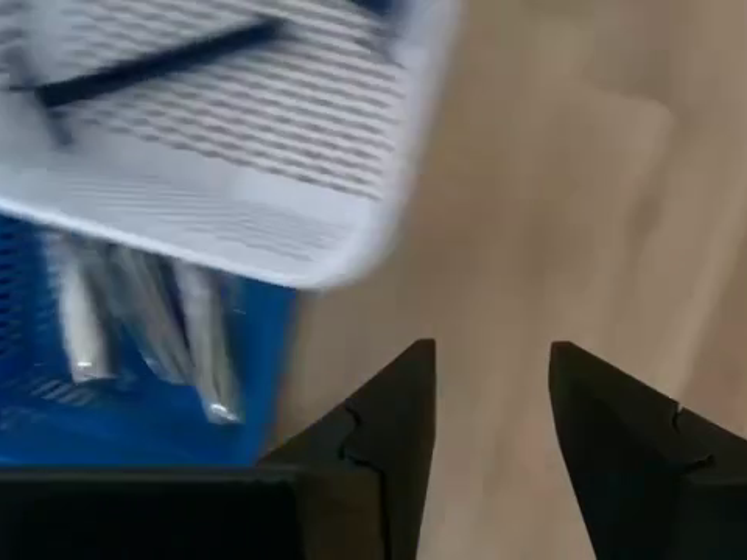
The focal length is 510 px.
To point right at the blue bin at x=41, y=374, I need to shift 200 millimeters to the left and 63 millimeters down.
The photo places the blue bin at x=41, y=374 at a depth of 232 millimeters.
